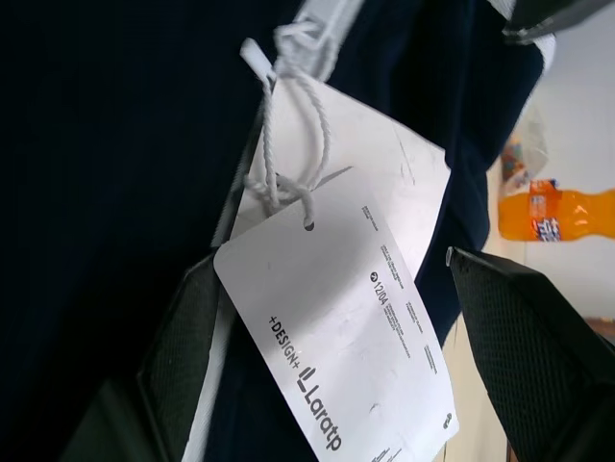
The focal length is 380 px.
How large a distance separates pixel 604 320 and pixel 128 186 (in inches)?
25.39

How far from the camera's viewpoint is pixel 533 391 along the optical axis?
0.066 metres

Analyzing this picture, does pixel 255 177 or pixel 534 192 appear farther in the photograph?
pixel 534 192

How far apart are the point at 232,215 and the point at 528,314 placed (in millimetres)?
70

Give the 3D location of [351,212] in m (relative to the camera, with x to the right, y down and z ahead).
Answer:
(0.014, -0.005, 0.111)

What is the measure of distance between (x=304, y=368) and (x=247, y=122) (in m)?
0.066

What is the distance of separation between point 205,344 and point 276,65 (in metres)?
0.077

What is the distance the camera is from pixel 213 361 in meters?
0.092

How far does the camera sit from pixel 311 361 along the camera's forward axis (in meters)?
0.099

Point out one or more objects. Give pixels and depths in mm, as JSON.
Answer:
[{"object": "white paper tags", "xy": [350, 351], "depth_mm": 107}]

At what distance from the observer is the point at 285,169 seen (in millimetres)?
106

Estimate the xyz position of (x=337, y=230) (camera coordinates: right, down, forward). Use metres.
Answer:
(0.010, 0.000, 0.108)

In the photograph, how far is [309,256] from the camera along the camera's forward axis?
3.92 inches

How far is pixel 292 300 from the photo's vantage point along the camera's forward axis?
0.309 feet

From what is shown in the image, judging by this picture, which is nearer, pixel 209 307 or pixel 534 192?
pixel 209 307

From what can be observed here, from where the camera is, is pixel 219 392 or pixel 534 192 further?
pixel 534 192

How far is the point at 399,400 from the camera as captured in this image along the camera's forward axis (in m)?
0.117

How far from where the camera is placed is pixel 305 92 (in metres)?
0.111
